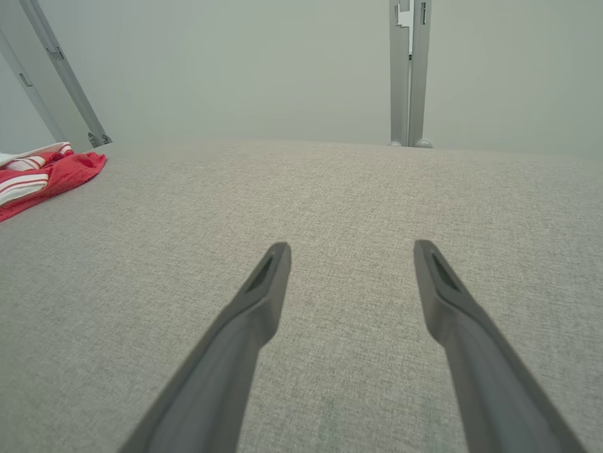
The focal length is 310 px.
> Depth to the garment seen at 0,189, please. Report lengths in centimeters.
~39.5cm.
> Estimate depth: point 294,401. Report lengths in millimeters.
~161mm.
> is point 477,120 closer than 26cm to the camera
Nope.
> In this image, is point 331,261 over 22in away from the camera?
Nope.
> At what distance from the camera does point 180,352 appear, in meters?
~0.198m.
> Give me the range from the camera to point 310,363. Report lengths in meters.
~0.173m.
